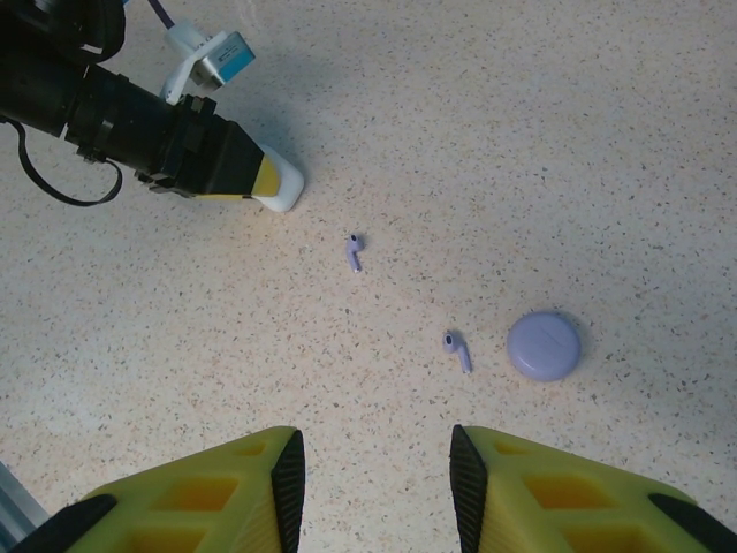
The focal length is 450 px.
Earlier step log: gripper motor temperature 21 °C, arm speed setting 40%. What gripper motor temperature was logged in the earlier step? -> The logged gripper motor temperature was 21 °C.
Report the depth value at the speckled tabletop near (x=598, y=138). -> Roughly 388mm.
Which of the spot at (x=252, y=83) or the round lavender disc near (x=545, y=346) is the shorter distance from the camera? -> The nearer one is the round lavender disc near (x=545, y=346).
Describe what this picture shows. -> Two small purple earbuds and a round purple case lie on a flat surface, with a black robot arm at the upper left and a yellow-green gripper's fingers at the bottom edge.
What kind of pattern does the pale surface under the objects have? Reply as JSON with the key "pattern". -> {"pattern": "speckled"}
